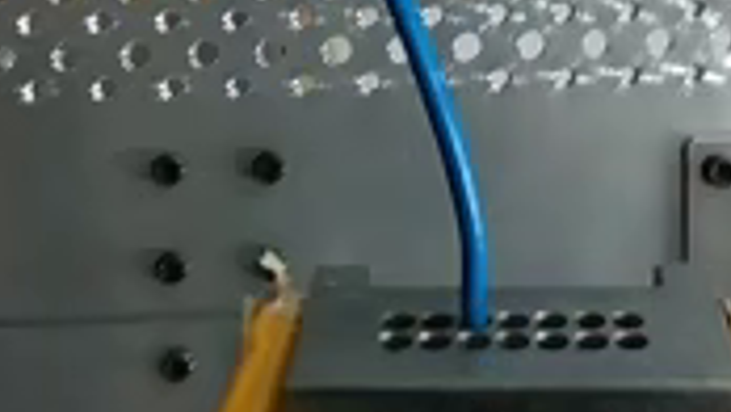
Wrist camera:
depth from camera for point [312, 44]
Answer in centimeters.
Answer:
38.5 cm
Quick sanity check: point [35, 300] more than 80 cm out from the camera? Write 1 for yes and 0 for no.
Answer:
0
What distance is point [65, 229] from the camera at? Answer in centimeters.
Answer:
39.6 cm
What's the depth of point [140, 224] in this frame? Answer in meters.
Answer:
0.395 m
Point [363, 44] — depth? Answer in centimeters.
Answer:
38.5 cm
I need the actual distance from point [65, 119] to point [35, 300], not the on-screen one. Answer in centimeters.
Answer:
5.6 cm
